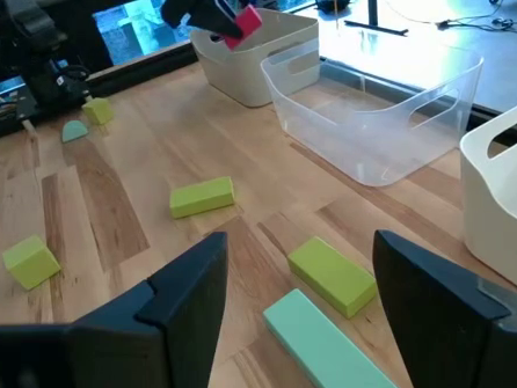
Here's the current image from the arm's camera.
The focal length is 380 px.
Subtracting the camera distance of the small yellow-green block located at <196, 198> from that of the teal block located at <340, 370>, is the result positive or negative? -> Negative.
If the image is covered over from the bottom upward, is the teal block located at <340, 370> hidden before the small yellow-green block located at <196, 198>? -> Yes.
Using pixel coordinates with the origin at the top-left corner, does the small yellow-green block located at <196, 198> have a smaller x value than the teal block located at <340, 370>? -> Yes.
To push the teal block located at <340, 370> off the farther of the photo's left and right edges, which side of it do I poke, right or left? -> Right.
